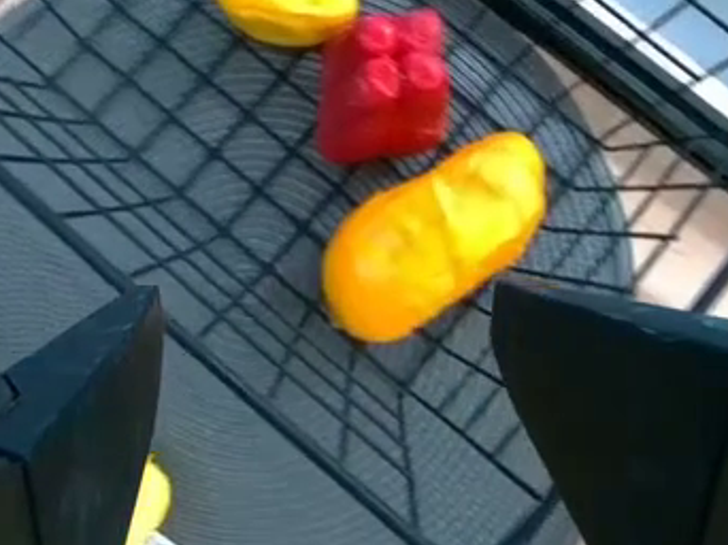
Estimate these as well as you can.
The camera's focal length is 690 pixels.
Moving sideways at a steady speed, the basket seen at <133, 118> would exit the picture slowest by heading which way, left or right?
1: right
2: left
1
If you stood in front of the camera looking at it, would the basket seen at <133, 118> be on your right?
1: no
2: yes
2
